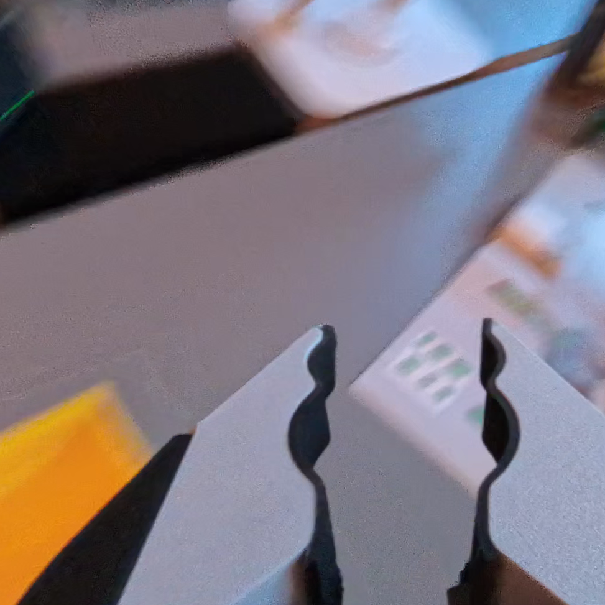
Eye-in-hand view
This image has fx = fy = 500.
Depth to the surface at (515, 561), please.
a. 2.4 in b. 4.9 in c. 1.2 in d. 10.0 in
a
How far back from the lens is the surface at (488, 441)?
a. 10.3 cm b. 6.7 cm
a
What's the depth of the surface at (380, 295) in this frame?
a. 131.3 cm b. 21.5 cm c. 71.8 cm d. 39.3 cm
d
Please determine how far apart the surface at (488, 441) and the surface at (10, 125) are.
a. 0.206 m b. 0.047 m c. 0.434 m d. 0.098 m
c
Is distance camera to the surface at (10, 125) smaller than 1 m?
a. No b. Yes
b
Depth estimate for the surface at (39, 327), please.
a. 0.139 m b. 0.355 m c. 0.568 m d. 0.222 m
b
